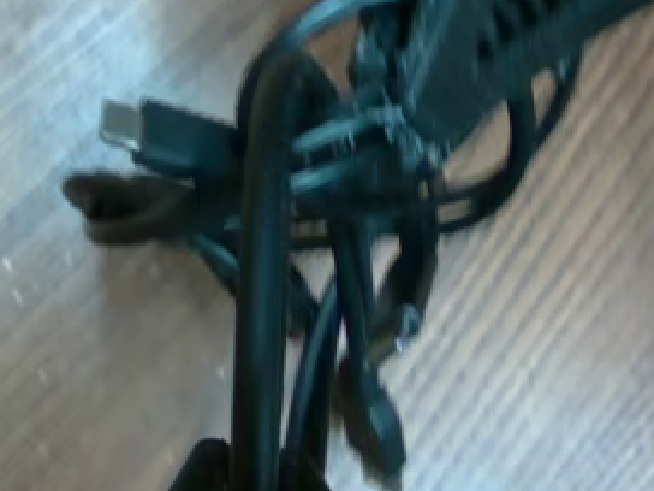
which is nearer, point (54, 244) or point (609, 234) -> point (54, 244)
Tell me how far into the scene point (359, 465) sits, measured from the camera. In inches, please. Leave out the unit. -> 10.9
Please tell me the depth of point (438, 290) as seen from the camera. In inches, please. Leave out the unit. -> 11.3
